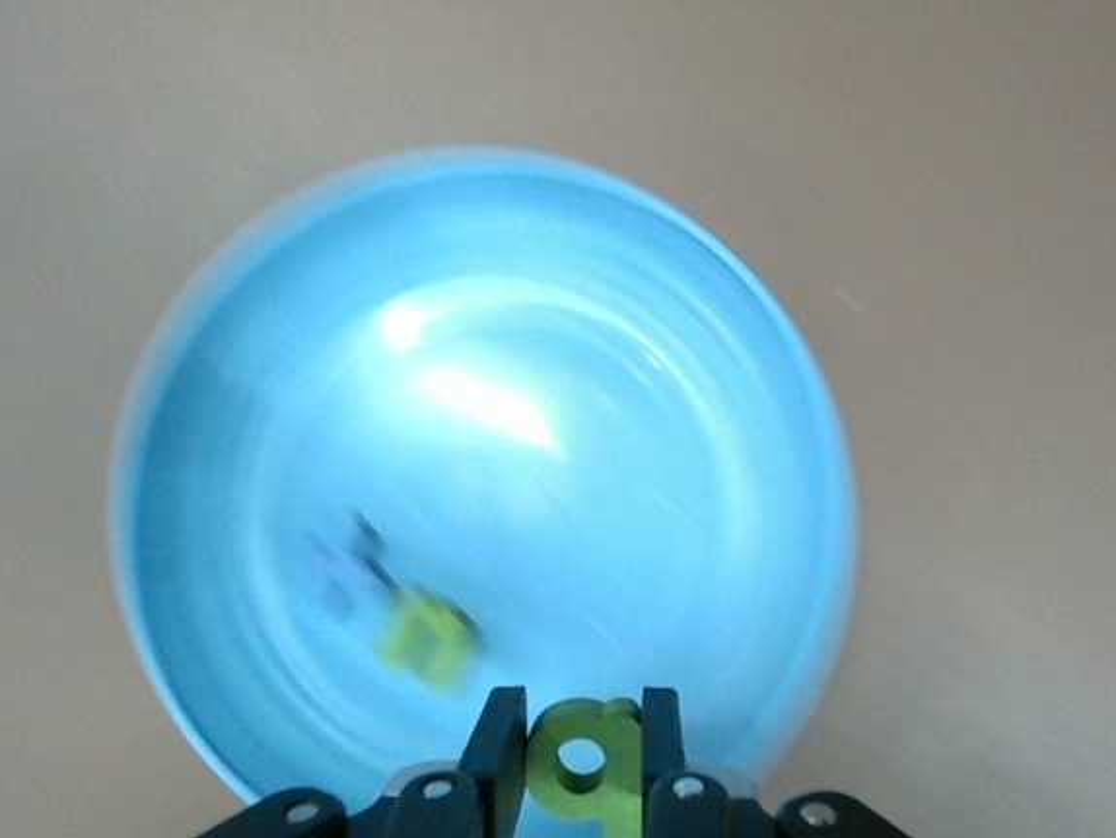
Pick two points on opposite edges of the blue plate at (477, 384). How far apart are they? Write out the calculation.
Actual span ≈ 19.9 cm
Opposite edges: (113, 502), (844, 445)
Apparent span = √((844 - 113)² + (502 - 445)²) = 733 px
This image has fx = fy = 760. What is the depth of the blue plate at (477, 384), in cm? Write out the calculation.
Distance = focal length · actual span / apparent span = 760 · 19.9 / 733 = 20.6 cm
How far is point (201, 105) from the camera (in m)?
0.231
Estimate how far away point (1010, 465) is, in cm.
23.2
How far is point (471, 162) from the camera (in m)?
0.208
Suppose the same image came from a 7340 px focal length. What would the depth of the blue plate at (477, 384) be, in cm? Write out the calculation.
Distance = focal length · actual span / apparent span = 7340 · 19.9 / 733 = 199.3 cm
